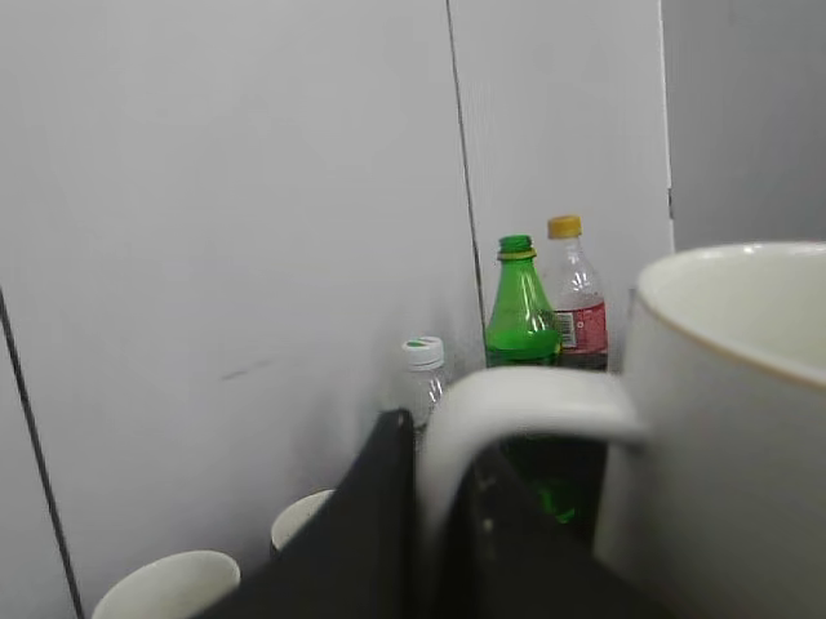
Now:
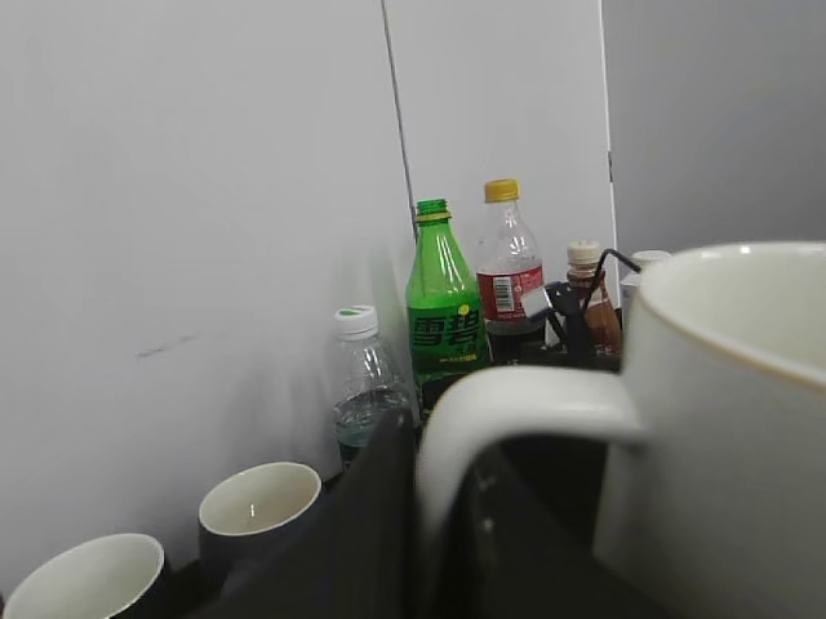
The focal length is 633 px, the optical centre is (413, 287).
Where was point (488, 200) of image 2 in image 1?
[552, 236]
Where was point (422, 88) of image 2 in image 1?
[487, 128]
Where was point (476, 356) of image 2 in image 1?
hidden
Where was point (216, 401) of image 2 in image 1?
[286, 425]
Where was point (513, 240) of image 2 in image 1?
[575, 276]
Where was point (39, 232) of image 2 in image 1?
[137, 262]
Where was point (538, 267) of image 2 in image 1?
[601, 304]
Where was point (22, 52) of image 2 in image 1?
[130, 98]
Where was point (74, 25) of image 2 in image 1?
[176, 74]
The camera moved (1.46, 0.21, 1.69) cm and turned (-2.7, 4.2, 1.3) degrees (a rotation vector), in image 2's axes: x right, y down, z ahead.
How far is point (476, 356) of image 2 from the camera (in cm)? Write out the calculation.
In image 1: hidden, so can't triangulate
Estimated depth ≈ 51.8 cm
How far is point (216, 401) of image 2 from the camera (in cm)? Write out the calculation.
In image 1: (286, 425)
Lens distortion: small
Without the rotation = (286, 425) rotated by (2.7, -4.2, -1.3) degrees = (241, 400)
Shift in x = 241 − 216 = 25 px
Pixels from centre = 241 − 413 = -172 px
Depth = (focal length × move right − pixels from centre × move ahead) / shift = (633 × 1.46 − (-172) × 1.69) / 25 = (924.18 − (-290.68)) / 25 = 1214.86 / 25 = 48.6 cm
